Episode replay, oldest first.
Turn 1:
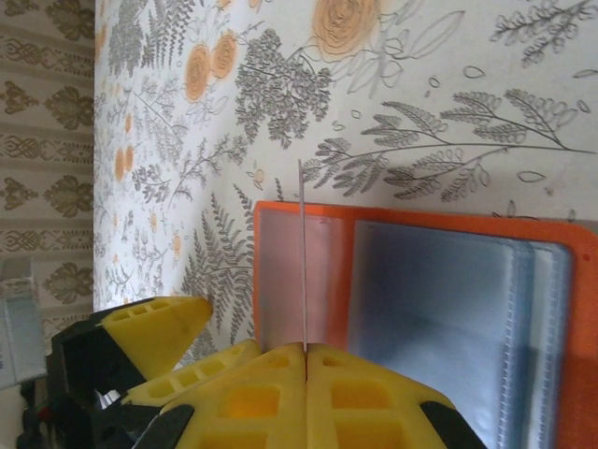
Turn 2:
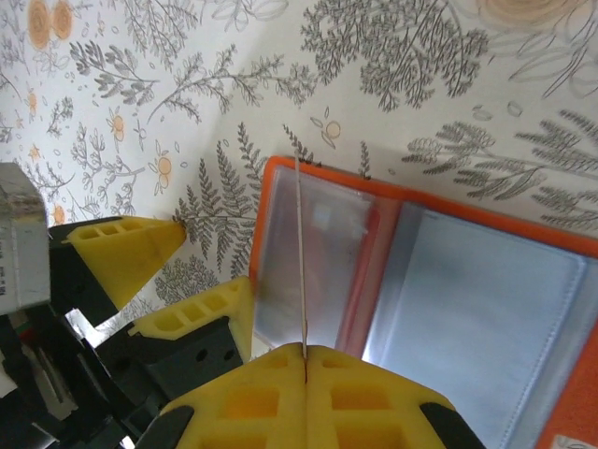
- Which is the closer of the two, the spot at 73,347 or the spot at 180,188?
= spot at 73,347
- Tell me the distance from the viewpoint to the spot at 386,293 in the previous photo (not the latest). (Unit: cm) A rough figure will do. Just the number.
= 13
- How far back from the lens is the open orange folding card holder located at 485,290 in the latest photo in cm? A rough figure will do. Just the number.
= 14
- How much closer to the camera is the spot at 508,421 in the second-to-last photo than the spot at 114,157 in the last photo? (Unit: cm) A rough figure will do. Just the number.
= 18
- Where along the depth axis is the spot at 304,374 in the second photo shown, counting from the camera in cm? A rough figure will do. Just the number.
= 7
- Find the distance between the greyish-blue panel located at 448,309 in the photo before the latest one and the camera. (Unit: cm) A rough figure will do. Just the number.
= 11
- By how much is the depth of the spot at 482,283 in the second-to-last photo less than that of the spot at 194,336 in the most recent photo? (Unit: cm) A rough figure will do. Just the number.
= 5
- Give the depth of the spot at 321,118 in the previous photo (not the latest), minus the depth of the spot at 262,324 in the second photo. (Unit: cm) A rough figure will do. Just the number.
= -5
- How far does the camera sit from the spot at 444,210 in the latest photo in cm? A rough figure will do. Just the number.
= 14
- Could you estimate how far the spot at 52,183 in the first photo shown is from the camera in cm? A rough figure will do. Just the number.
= 57
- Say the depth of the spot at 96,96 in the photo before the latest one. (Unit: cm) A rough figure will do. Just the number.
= 52
